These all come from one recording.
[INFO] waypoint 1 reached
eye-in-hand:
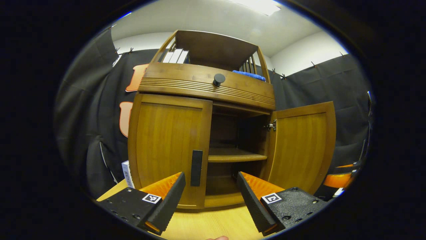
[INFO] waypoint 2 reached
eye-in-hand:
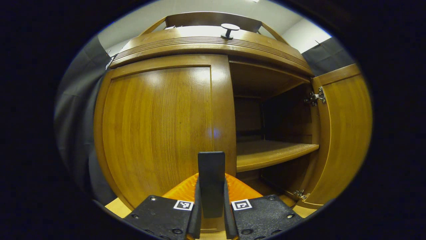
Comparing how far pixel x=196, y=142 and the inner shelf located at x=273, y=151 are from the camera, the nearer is pixel x=196, y=142.
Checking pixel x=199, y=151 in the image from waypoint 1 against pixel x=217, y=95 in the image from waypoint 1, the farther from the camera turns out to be pixel x=217, y=95 in the image from waypoint 1.
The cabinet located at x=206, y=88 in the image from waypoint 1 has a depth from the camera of 35.4 centimeters.
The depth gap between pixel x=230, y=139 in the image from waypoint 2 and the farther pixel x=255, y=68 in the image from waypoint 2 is 4.1 centimeters.
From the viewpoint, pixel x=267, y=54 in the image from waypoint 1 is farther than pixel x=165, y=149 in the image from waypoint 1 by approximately 120.6 centimeters.
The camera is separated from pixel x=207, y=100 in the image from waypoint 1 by 36.3 centimeters.
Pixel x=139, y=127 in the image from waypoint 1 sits 29.4 centimeters from the camera.
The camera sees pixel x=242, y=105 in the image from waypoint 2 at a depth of 53.2 centimeters.
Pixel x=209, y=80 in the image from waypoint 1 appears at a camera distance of 36.3 centimeters.
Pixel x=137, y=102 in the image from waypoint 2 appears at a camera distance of 14.1 centimeters.
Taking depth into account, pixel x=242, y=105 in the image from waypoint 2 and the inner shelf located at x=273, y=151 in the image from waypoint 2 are 35.4 centimeters apart.
